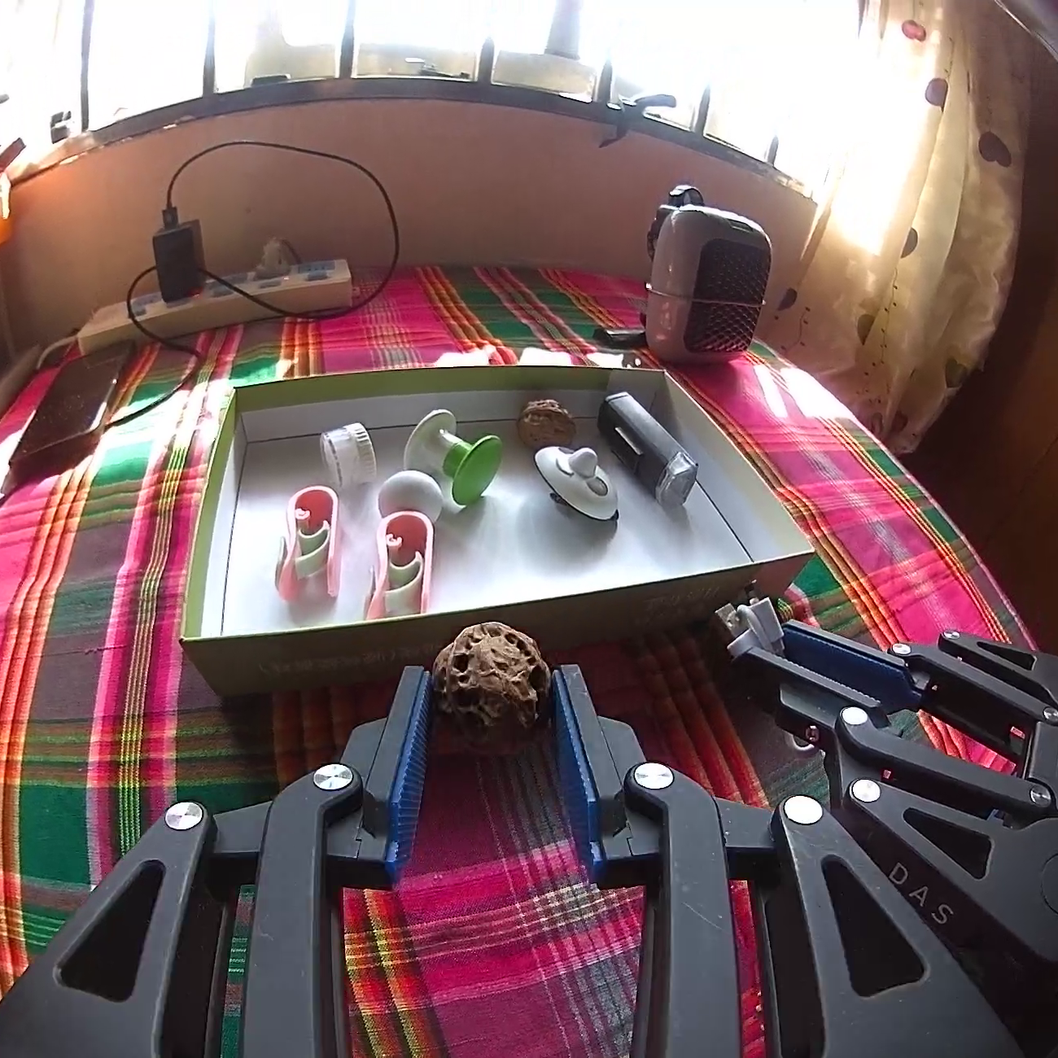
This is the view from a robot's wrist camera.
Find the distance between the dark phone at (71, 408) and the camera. Close to 23.9 centimetres.
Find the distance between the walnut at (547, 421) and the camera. Close to 24.2 centimetres.
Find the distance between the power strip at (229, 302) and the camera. Close to 33.6 centimetres.
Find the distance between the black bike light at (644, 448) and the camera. Close to 23.5 centimetres.
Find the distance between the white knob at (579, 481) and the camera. Close to 21.2 centimetres.
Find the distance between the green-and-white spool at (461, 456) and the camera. Close to 20.9 centimetres.
